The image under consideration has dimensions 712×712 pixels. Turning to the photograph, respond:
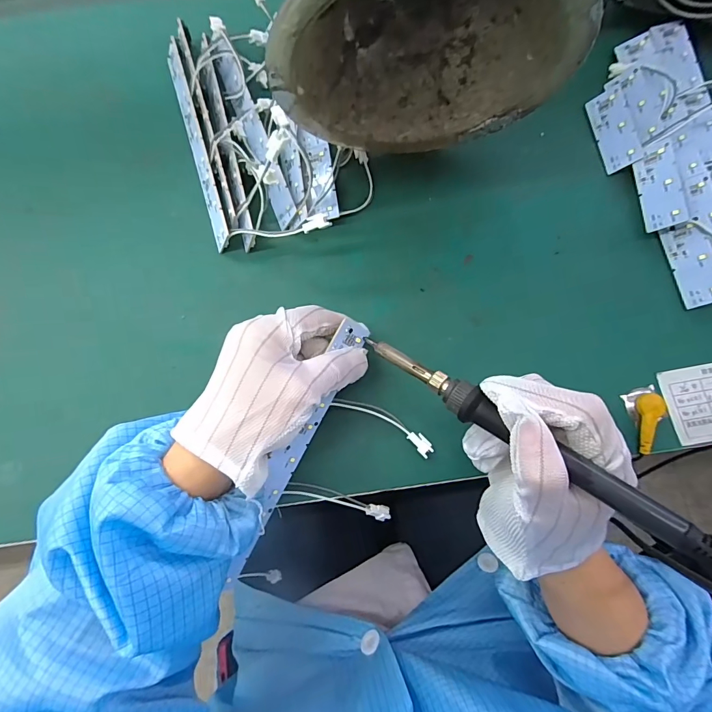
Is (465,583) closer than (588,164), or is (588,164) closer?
(588,164)

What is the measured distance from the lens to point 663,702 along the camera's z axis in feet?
0.723

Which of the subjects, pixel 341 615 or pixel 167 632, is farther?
pixel 341 615

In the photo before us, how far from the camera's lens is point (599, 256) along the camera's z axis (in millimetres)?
291

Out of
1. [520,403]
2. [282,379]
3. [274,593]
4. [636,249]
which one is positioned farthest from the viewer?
[274,593]

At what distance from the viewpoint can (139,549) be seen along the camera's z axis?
0.657 feet

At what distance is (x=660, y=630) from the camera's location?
0.242 m

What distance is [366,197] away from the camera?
0.317 meters

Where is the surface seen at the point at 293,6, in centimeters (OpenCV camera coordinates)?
(-2.8, -15.9, 18.1)

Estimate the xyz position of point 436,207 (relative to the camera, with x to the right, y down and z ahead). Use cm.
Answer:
(6.3, -11.6, 31.2)

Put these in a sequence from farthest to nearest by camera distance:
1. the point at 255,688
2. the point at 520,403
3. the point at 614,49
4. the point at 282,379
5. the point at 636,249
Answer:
1. the point at 255,688
2. the point at 614,49
3. the point at 636,249
4. the point at 282,379
5. the point at 520,403

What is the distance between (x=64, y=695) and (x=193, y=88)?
408 mm

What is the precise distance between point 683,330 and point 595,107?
7.43 inches

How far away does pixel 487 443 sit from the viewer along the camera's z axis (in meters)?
0.226

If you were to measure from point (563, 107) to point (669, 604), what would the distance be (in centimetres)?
36.7

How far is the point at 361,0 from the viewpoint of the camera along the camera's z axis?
26.0 cm

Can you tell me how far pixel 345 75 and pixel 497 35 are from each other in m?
0.100

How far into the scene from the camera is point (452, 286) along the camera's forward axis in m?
0.299

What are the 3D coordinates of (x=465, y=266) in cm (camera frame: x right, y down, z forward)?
(8.3, -6.8, 30.2)

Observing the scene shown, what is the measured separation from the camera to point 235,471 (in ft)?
0.682

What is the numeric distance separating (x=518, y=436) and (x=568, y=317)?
0.135 meters

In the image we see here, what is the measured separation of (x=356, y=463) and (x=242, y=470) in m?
0.091

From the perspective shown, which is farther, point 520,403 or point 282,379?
point 282,379
